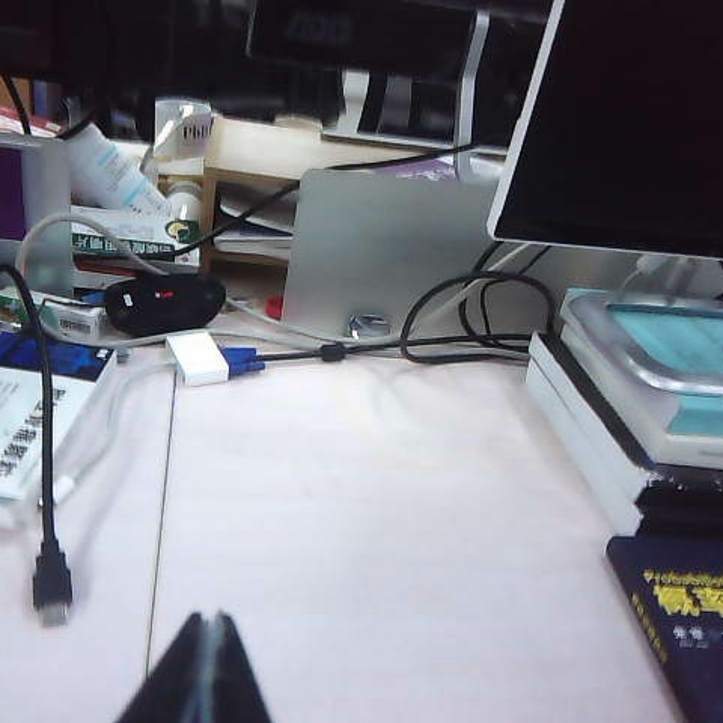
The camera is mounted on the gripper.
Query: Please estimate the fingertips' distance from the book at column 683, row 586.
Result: Estimated at 0.430 m.
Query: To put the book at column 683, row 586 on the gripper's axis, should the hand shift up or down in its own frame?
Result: You'd move down.
